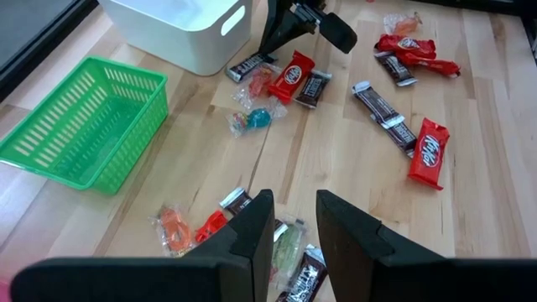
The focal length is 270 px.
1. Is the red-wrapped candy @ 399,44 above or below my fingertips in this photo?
The red-wrapped candy @ 399,44 appears above the fingertips in the photo.
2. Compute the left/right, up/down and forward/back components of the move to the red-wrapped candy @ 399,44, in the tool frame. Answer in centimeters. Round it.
Move the gripper 18cm right, 7cm up and 34cm forward.
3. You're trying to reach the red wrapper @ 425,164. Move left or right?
Right!
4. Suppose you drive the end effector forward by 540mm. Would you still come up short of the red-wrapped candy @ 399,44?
no
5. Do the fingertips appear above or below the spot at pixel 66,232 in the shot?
The fingertips appear above the spot at pixel 66,232 in the shot.
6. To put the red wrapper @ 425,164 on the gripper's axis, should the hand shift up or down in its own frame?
In the gripper's frame, pointing straight at the red wrapper @ 425,164 requires the gripper to move down.
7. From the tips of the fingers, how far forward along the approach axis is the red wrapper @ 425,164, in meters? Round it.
Looks like 0.19m.
